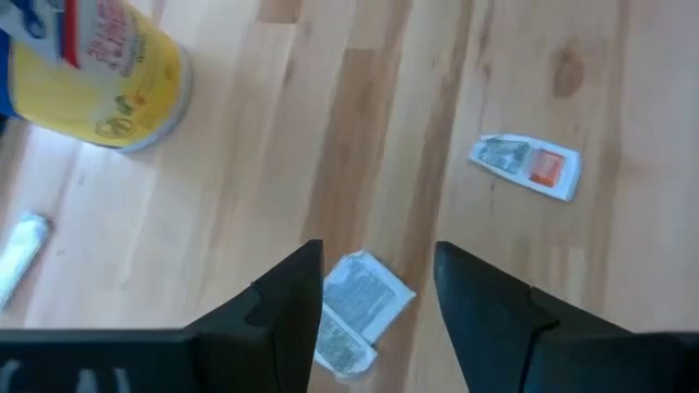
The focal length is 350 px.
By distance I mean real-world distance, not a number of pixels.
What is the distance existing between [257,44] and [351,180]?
0.465ft

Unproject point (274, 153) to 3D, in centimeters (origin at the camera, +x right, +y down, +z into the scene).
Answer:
(-5.8, -3.5, 26.4)

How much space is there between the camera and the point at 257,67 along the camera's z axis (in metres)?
0.28

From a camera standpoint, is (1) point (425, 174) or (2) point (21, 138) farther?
(2) point (21, 138)

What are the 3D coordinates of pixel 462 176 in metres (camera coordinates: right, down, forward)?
(0.072, -0.015, 0.229)

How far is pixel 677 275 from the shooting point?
19.2 cm

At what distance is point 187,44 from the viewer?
30.2 centimetres

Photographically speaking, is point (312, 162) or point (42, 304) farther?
point (42, 304)

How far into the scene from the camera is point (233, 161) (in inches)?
10.68

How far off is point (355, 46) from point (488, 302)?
23.6 cm

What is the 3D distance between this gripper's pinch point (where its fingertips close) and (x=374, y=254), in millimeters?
125

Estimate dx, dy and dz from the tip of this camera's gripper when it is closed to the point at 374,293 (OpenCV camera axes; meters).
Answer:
(0.004, 0.041, 0.118)

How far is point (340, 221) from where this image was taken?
9.56 inches

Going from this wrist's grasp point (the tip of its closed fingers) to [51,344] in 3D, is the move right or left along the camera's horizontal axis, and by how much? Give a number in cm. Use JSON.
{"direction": "left", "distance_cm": 3.9}

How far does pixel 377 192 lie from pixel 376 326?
3.42 inches

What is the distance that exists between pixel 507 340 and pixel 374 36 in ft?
0.80

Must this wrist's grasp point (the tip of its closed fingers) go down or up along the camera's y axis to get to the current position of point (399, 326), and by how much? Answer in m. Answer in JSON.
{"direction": "down", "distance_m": 0.061}

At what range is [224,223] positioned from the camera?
0.26 meters

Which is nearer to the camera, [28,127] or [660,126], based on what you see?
[660,126]

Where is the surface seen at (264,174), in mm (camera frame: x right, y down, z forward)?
(-65, -19, 263)

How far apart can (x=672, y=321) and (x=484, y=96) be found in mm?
165

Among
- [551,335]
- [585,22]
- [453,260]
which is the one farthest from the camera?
[585,22]

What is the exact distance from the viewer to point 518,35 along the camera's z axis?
0.775ft

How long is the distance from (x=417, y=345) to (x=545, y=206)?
4.54 inches

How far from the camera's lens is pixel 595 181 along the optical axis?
0.21 m

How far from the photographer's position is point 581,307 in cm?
20.0

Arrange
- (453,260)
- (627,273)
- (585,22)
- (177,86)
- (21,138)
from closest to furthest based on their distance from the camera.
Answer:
(453,260)
(627,273)
(585,22)
(177,86)
(21,138)
